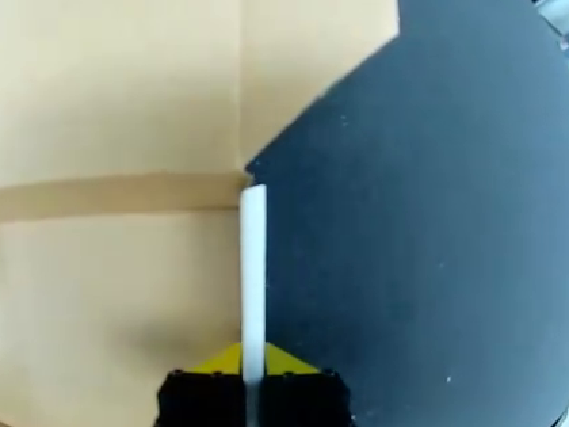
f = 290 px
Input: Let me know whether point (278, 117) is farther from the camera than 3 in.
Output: Yes
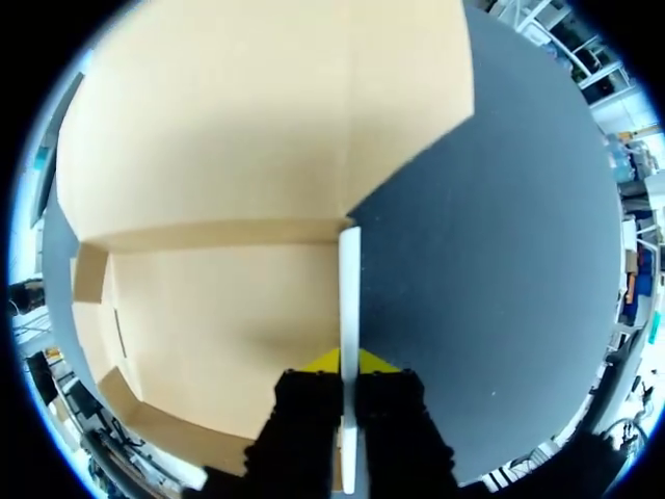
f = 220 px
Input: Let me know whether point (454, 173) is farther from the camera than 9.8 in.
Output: No
